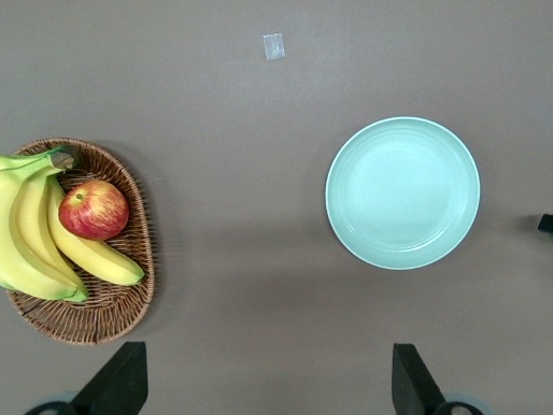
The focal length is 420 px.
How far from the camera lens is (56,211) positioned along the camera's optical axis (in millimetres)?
524

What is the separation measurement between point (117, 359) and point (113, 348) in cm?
53.4

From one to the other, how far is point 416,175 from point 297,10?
0.26 m

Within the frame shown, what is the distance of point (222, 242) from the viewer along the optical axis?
576 mm

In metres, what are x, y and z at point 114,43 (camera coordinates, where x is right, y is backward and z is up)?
(-0.208, -0.538, 0.211)

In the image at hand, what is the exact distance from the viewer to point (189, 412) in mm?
625

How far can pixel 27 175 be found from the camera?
1.585 feet

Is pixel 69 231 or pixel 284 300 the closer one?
pixel 69 231

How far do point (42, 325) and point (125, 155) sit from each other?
259 mm

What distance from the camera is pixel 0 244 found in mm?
474

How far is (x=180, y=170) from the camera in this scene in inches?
22.13

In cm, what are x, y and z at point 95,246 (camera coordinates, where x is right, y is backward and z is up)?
(-22.9, -53.9, -4.9)

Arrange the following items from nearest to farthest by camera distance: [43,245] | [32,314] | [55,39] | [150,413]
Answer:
[43,245], [55,39], [32,314], [150,413]

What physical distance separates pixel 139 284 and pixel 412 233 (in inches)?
14.76

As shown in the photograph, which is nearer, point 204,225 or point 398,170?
point 398,170

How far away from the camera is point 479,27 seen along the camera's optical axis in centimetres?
50.4

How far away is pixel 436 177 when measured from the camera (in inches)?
21.09

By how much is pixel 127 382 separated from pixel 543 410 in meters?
0.67

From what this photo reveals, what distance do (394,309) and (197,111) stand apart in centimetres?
37.9

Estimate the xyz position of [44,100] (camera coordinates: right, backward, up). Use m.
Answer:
(-0.305, -0.557, 0.141)

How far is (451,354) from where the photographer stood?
581mm

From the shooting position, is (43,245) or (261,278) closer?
(43,245)

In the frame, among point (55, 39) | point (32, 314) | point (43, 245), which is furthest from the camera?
point (32, 314)
